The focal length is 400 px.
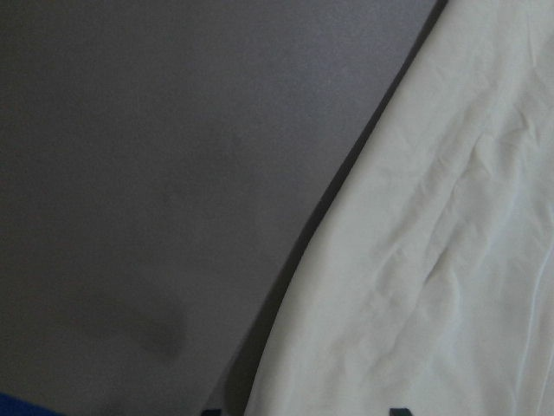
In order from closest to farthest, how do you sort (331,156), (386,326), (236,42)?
(236,42) → (331,156) → (386,326)

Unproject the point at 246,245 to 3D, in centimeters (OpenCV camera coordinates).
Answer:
(-1.4, 1.6, 17.8)

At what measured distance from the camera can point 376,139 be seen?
20.7 cm

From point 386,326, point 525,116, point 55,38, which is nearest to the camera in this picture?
point 55,38

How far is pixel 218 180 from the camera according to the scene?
0.545 ft

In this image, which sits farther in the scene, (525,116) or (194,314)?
(525,116)

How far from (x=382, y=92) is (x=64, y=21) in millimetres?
144

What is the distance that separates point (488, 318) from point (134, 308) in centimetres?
22.7

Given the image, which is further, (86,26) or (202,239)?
(202,239)

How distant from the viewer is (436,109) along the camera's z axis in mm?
227

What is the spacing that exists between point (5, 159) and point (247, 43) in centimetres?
9.7

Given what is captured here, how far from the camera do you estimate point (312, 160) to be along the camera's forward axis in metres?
0.19

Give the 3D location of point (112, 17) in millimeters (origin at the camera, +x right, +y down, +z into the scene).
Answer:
(-56, -66, 137)

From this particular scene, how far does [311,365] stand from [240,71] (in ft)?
0.46

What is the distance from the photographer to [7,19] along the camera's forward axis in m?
0.12

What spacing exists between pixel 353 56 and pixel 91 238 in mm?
141

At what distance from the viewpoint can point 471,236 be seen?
9.40 inches

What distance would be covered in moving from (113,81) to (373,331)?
173 millimetres

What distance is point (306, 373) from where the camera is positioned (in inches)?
7.62

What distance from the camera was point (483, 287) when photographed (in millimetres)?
259

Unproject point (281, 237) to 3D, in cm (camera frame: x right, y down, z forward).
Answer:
(0.2, 1.2, 18.7)

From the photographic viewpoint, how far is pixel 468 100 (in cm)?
24.1

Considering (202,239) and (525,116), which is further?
(525,116)
